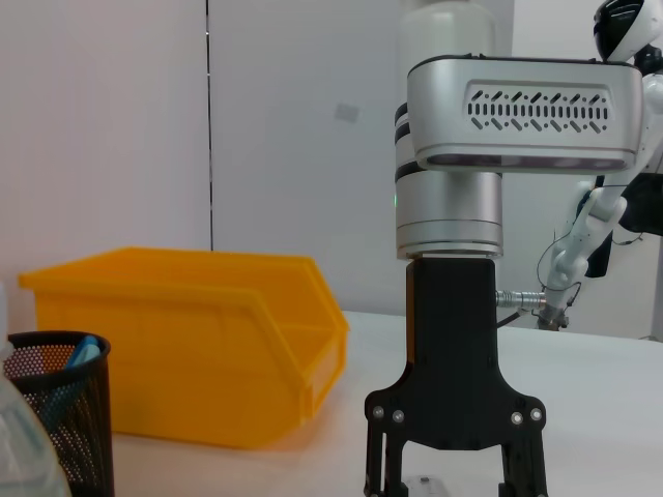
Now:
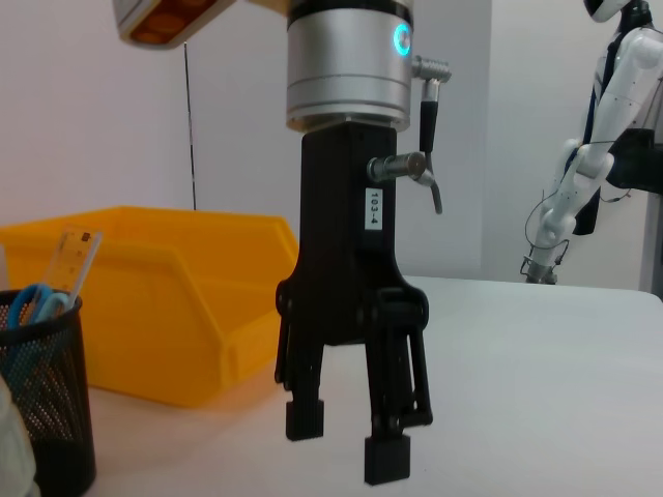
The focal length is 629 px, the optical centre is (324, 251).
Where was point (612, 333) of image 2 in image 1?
[634, 387]
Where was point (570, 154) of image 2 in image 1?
[582, 197]
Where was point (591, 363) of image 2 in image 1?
[613, 419]
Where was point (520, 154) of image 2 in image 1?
[532, 195]
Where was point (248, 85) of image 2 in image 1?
[269, 125]
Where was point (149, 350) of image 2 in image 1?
[170, 393]
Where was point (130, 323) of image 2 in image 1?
[151, 365]
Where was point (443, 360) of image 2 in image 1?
hidden
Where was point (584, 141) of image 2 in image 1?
[597, 184]
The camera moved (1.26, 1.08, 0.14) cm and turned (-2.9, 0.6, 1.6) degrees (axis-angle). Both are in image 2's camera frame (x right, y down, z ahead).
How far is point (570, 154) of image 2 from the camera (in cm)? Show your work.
In image 1: (582, 197)
Lens distortion: small
Corrected for the turn = (582, 197) rotated by (2.9, -0.6, -1.6) degrees = (574, 158)
Shift in x = 574 - 570 = 4 px, too small to triangulate
Depth by eye ≈ 207.1 cm
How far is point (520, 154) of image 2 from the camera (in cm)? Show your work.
In image 1: (532, 195)
Lens distortion: small
Corrected for the turn = (532, 195) rotated by (2.9, -0.6, -1.6) degrees = (524, 157)
Shift in x = 524 - 520 = 4 px, too small to triangulate
Depth by eye ≈ 224.9 cm
